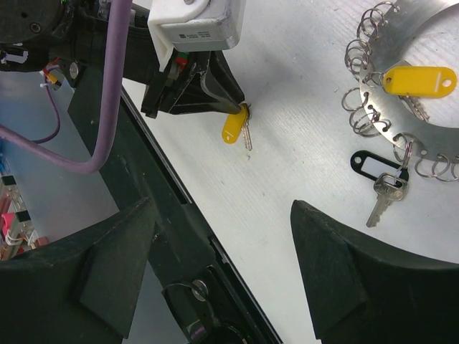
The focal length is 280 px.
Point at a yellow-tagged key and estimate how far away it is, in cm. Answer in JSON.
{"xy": [404, 80], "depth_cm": 21.9}
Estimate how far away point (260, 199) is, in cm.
32.1
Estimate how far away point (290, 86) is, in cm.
28.6
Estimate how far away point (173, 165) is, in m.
0.40
